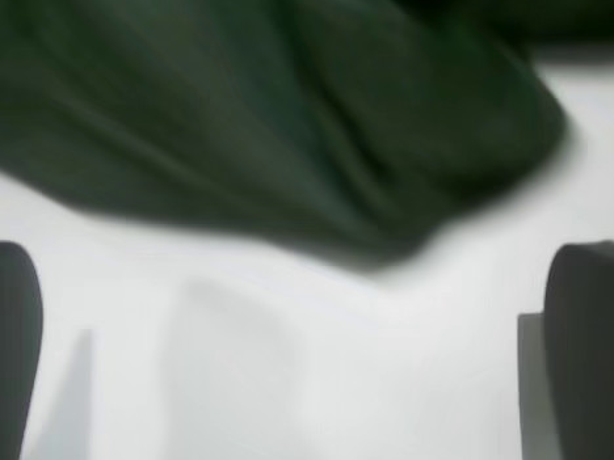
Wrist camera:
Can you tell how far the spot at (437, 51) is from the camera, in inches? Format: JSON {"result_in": 5.8}
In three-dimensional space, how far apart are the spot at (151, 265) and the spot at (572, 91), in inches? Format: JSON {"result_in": 3.8}
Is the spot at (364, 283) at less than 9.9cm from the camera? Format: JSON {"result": false}
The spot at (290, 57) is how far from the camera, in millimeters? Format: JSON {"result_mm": 151}
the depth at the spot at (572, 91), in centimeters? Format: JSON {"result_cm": 15.6}
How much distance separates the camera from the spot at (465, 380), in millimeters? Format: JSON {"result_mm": 142}
